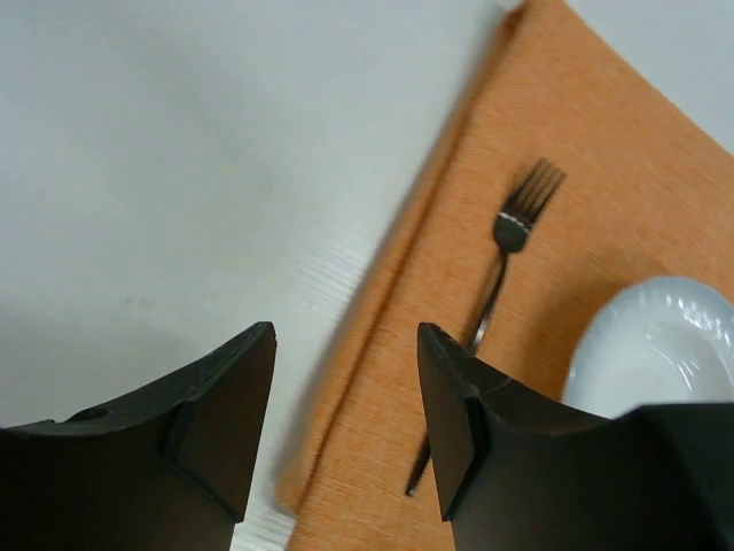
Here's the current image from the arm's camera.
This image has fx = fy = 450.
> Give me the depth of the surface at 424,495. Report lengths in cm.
24.6cm.
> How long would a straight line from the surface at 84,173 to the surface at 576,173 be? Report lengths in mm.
292mm.
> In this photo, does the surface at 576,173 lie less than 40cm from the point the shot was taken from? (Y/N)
Y.
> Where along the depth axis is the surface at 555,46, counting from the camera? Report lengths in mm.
280mm.
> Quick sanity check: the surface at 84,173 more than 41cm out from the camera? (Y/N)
N.
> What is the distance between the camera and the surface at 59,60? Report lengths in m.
0.216m.
